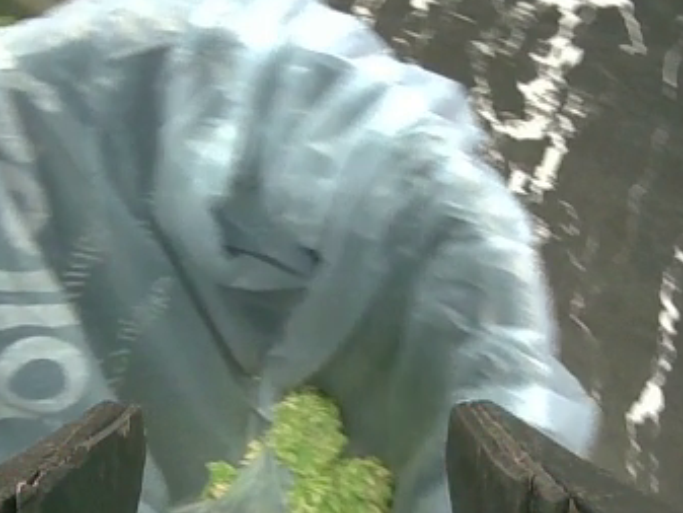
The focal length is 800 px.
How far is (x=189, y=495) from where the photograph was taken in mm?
449

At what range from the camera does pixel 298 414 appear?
0.433m

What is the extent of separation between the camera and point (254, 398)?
1.466 ft

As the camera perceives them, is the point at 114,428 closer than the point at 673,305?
Yes

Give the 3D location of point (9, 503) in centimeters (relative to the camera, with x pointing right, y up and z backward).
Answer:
(-4.2, -3.1, -9.8)

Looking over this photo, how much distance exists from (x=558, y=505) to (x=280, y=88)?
18.8cm

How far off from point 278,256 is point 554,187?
273mm

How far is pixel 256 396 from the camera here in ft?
1.473

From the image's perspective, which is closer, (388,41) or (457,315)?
(457,315)

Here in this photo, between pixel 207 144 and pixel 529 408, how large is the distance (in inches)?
5.30

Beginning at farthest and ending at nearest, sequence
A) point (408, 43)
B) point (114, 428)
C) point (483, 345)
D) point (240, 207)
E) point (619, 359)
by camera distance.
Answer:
point (408, 43) > point (619, 359) > point (240, 207) > point (483, 345) > point (114, 428)

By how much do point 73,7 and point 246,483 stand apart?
290mm

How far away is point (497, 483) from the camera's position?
3.95 inches

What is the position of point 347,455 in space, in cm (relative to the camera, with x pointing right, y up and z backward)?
(0.3, -11.3, -44.6)

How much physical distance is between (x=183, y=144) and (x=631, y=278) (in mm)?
342

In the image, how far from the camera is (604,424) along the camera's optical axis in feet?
1.570

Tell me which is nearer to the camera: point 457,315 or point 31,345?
point 457,315

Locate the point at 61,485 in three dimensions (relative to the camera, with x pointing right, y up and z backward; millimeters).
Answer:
(-41, -34, -114)

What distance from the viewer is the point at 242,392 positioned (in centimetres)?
43.6

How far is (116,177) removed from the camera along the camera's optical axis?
0.300 metres

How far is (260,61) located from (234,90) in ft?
0.046

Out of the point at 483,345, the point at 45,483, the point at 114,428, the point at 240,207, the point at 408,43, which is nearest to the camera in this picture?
the point at 45,483

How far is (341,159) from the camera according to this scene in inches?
9.88
